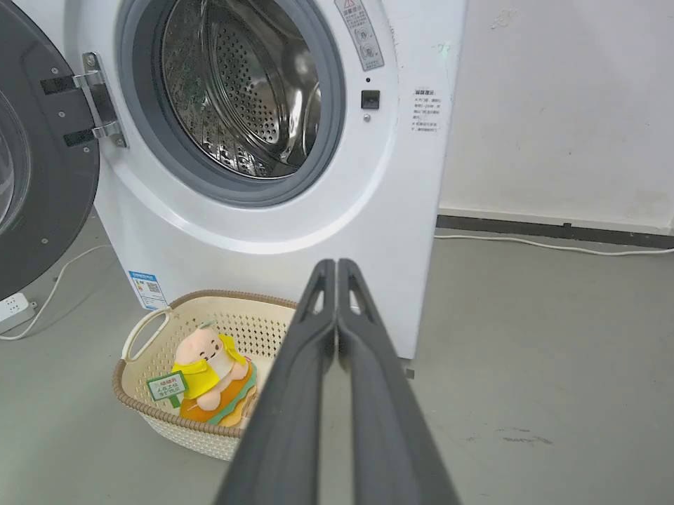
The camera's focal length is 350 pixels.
From the camera, how far is the surface at (137, 130)? Answer in a sentence. Answer: From the lens, the surface at (137, 130) is about 52.6 cm away.
Could you check if the surface at (333, 122) is closer to the camera than 20 cm? Answer: Nope.
Guess how far the surface at (48, 341) is from the lens. Answer in a sentence. Answer: The depth at the surface at (48, 341) is 74.3 cm.
Looking at this photo, what's the depth of the surface at (27, 97)? Answer in a sentence. Answer: The surface at (27, 97) lies at roughly 42.1 cm from the camera.
How much more remote from the camera is the surface at (593, 452) than the surface at (411, 110)? Answer in a sentence. Answer: The range offset of the surface at (593, 452) beyond the surface at (411, 110) is 13.2 cm.
